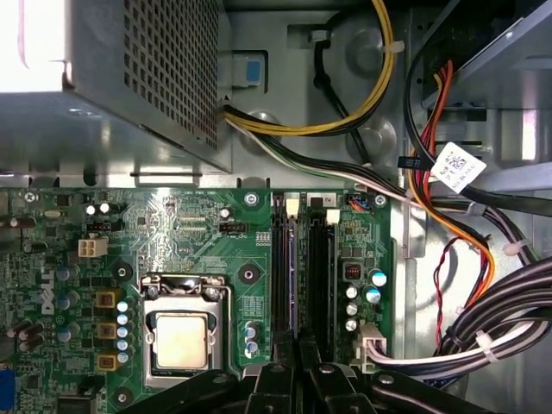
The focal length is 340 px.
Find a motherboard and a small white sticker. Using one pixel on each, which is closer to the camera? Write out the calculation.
Motherboard: at (136, 291), depth: about 19.8 cm
Small white sticker: at (457, 167), depth: about 11.2 cm
Depths: 11.2 < 19.8
Closer to the camera: small white sticker
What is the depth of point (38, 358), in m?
0.203
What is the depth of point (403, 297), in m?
0.198
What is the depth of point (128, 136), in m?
0.092
